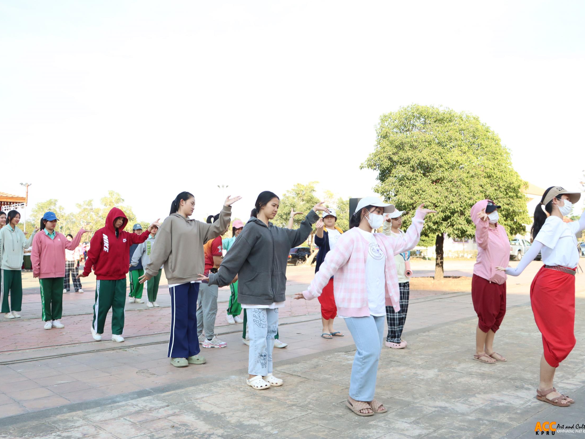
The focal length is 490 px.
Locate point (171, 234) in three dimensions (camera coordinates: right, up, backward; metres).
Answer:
(-1.42, -0.18, -5.73)

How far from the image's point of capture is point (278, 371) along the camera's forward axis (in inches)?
210

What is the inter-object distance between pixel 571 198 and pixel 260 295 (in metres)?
3.07

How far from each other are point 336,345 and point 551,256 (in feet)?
10.7

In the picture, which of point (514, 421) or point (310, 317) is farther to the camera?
point (310, 317)

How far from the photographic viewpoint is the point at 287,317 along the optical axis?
372 inches

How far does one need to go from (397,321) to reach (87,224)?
5091 cm

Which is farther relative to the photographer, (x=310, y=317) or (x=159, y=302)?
(x=159, y=302)

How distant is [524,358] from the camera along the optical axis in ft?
19.3

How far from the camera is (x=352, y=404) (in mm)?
4011

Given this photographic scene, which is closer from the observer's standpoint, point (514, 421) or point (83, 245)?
point (514, 421)

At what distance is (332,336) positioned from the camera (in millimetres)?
7379

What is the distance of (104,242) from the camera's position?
22.4 ft

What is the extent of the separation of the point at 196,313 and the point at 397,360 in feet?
9.02

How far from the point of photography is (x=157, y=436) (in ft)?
11.3

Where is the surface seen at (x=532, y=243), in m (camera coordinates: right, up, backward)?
(2.17, -0.22, -4.42)

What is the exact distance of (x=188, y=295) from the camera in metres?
5.72

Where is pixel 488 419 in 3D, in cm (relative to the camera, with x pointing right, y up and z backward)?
(153, -156, -382)

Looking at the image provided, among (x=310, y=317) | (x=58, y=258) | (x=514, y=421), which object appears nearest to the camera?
(x=514, y=421)

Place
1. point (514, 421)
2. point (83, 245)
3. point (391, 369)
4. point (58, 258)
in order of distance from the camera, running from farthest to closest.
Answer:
point (83, 245) → point (58, 258) → point (391, 369) → point (514, 421)

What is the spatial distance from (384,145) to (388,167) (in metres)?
0.73

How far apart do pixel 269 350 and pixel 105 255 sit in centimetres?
314

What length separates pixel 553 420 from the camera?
12.4 feet
